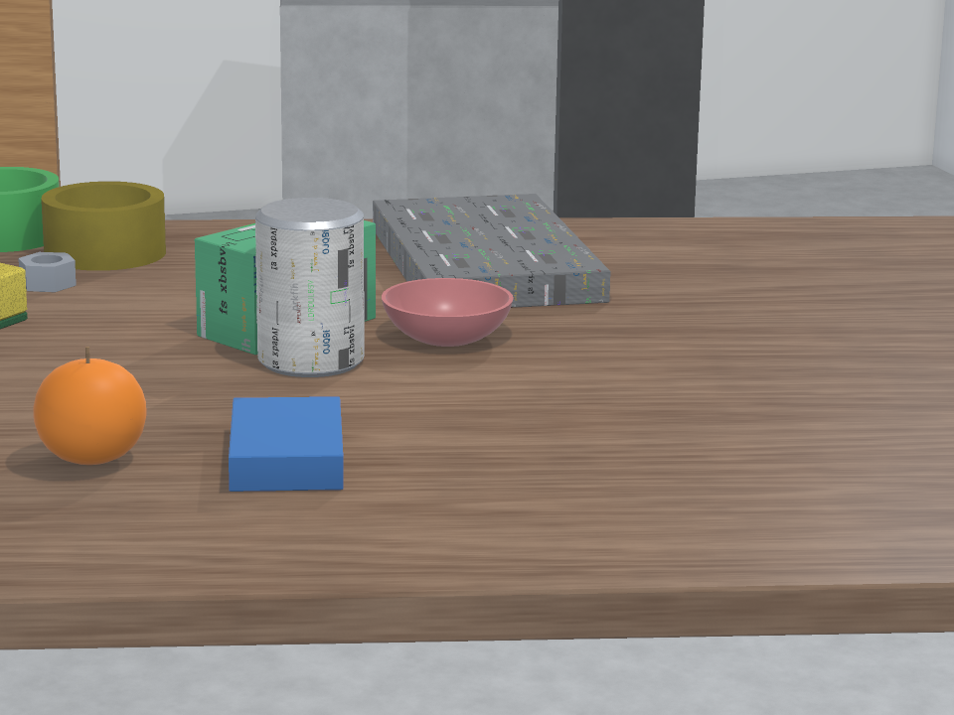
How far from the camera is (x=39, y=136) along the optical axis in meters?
4.363

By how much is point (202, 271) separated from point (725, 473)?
0.432 metres

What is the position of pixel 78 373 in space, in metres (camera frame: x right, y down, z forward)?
(-0.241, 0.010, 1.355)

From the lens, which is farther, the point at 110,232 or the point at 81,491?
the point at 110,232

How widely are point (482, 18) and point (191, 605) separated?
12.022ft

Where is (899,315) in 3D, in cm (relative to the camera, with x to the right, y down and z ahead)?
(31.9, -3.2, 169.4)

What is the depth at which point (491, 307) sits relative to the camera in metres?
1.643

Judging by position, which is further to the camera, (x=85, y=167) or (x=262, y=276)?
(x=85, y=167)

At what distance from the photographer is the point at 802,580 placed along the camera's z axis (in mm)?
1232

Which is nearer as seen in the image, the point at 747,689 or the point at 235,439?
the point at 235,439

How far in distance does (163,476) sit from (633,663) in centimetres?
186.8

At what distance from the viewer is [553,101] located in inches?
190.20

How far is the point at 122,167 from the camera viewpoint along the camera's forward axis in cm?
532.0

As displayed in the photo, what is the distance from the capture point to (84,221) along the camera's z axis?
176.2cm

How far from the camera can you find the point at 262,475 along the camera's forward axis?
134.0cm

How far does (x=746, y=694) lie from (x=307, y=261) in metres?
1.713

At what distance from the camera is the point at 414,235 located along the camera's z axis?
1.789 meters
